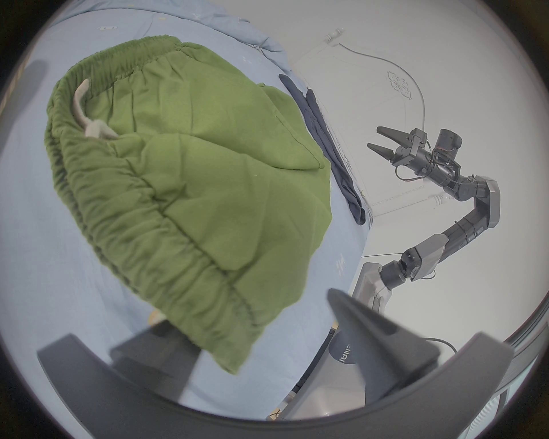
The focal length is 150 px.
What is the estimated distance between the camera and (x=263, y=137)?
17.3 centimetres

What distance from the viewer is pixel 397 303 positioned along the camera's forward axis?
33.3cm

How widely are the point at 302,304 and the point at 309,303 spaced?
0.054ft

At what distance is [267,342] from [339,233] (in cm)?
28.5

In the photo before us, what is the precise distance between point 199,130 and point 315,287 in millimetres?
237

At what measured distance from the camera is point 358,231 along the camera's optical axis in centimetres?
49.7

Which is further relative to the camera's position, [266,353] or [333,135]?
[333,135]

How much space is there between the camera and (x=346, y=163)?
780mm

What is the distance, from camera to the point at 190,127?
10.1 centimetres

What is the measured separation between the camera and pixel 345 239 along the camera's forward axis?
1.185ft

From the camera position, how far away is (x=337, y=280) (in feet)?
0.867

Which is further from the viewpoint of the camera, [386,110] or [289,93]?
[386,110]

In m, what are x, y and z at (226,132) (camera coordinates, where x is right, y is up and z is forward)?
(-0.045, 0.082, 0.123)

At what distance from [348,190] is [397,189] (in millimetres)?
478

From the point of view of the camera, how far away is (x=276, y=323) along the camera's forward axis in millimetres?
136

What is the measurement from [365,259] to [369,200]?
44.8cm

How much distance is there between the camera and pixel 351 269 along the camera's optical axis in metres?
0.339

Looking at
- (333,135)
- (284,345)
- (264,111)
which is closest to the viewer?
(284,345)

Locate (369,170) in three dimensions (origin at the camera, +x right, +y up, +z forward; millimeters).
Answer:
(559, 293, 760)

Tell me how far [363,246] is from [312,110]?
25.82 inches

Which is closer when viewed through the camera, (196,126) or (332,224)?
(196,126)

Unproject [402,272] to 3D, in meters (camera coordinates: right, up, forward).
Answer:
(0.393, -0.163, 0.353)

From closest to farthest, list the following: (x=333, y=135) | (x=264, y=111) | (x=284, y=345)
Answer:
(x=284, y=345) → (x=264, y=111) → (x=333, y=135)
